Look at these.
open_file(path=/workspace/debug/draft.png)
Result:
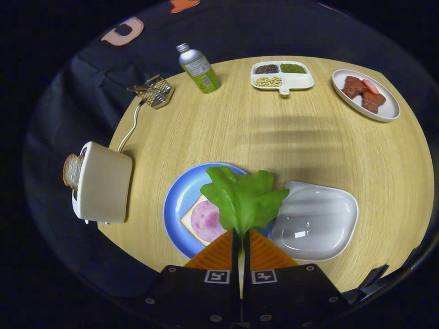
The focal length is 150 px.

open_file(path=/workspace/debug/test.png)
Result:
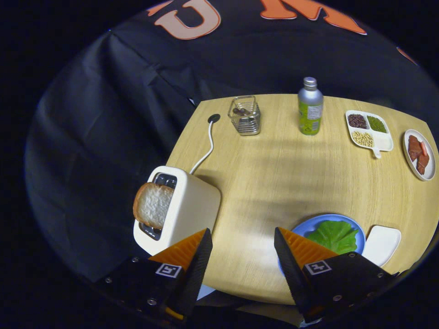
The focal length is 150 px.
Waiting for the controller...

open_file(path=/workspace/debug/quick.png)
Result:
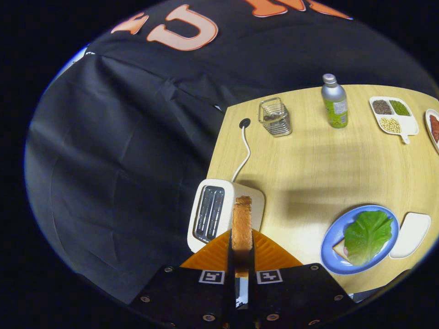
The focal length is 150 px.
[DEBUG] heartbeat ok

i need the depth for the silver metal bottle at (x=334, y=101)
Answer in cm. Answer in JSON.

{"result_cm": 23.9}

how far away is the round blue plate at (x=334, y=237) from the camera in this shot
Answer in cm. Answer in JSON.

{"result_cm": 23.8}

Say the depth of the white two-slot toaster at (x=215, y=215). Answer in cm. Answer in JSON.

{"result_cm": 32.8}

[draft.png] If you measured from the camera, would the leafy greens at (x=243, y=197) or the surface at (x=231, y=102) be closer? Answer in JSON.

{"result": "leafy greens at (x=243, y=197)"}

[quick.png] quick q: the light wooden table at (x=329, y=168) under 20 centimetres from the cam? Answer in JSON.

{"result": false}

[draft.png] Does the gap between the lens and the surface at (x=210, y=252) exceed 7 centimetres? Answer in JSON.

{"result": true}

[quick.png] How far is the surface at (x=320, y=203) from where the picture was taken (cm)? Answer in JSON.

{"result_cm": 31.2}

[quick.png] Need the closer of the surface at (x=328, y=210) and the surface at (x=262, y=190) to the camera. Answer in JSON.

{"result": "surface at (x=328, y=210)"}

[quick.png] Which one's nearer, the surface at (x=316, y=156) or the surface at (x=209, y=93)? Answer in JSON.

{"result": "surface at (x=316, y=156)"}

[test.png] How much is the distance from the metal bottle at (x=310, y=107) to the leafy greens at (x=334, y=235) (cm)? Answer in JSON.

{"result_cm": 34.7}

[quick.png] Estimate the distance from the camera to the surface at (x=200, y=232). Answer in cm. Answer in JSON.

{"result_cm": 34.3}

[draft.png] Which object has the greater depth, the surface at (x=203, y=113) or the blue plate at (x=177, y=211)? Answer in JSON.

{"result": "surface at (x=203, y=113)"}

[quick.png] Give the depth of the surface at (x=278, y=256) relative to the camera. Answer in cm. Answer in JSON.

{"result_cm": 8.0}

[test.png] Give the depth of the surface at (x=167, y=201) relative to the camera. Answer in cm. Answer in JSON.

{"result_cm": 28.6}

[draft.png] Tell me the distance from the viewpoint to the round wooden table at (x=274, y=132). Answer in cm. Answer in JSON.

{"result_cm": 28.3}

